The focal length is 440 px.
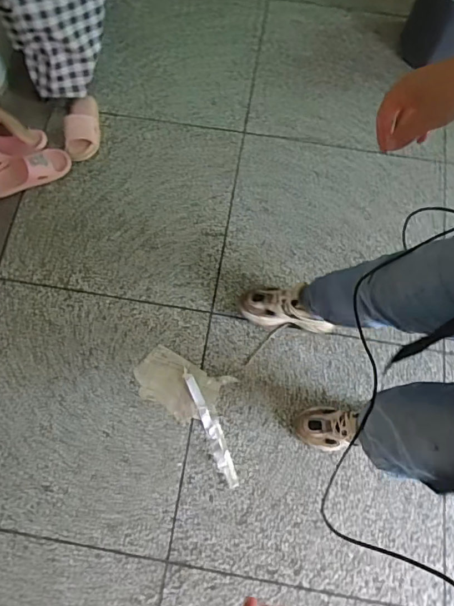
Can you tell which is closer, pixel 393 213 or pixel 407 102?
pixel 407 102

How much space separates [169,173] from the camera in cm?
131.4

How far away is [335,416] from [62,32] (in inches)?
48.40

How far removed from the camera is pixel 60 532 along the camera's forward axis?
1033mm

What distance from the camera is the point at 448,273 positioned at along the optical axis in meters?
0.584

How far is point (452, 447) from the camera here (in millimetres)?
537

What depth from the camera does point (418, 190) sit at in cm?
131.9

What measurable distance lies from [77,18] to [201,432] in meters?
1.147

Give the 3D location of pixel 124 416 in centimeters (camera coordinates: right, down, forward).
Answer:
(-26.1, 28.5, 111.4)

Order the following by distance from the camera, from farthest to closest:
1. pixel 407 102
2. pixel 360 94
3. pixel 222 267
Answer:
pixel 360 94, pixel 222 267, pixel 407 102

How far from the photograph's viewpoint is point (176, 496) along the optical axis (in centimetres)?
106.7

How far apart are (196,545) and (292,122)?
1206 mm

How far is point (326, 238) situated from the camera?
4.123 feet

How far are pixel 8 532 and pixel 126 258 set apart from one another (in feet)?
2.380

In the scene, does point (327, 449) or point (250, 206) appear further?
point (250, 206)

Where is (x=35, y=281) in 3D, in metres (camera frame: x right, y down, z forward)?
(-0.534, -0.061, 1.209)

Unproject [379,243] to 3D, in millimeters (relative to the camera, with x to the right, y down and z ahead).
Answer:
(432, -168, 1247)

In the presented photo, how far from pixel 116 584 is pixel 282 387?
58.9 centimetres

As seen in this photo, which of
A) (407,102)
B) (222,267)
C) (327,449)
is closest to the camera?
(407,102)

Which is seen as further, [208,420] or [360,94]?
[360,94]

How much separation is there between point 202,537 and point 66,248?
83.6 centimetres

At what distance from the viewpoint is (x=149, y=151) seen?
1329 millimetres

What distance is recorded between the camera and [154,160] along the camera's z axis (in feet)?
4.345
